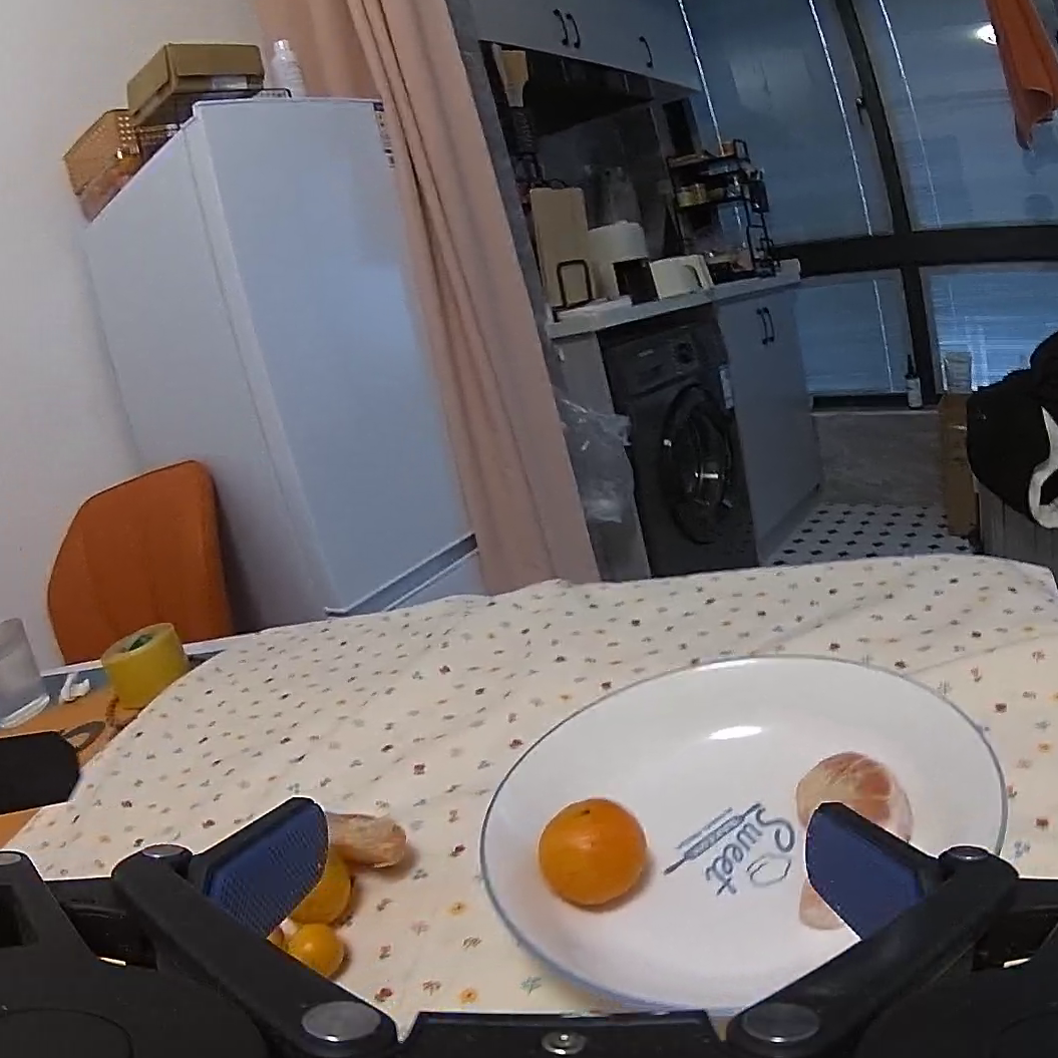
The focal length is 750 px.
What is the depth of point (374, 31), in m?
1.024
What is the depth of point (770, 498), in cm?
238.2
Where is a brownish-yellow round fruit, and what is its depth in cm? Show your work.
Position in the image: (594, 844)
Endpoints: (543, 877), (641, 828)
Apparent span = √((641 - 543)² + (877 - 828)²) = 110 px
Actual span ≈ 4.2 cm
Depth = focal length × actual span / apparent span = 750 × 4.2 / 110 = 28.6 cm
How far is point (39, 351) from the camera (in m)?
1.121
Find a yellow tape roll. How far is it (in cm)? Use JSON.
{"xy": [142, 664], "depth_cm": 59.8}
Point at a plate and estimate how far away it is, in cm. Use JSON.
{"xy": [711, 750], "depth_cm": 35.0}
